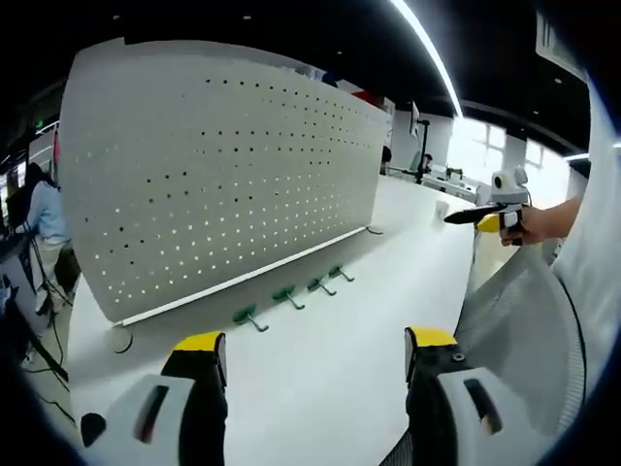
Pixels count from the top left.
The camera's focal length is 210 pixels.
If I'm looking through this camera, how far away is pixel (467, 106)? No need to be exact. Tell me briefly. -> The camera is separated from pixel (467, 106) by 314 cm.
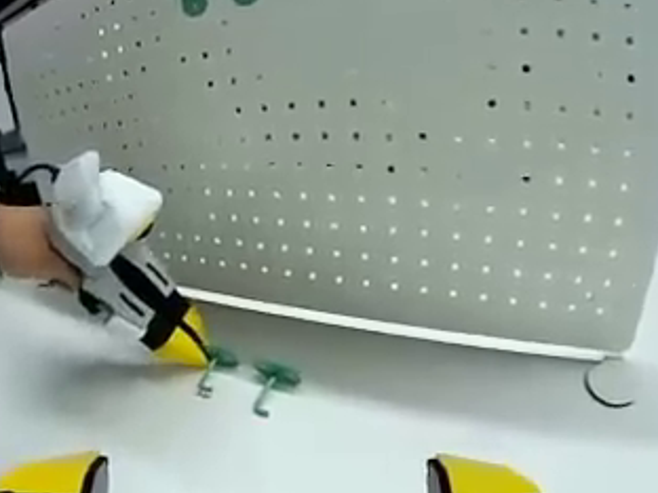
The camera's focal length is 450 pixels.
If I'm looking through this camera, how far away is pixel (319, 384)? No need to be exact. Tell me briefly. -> The camera is separated from pixel (319, 384) by 35 cm.
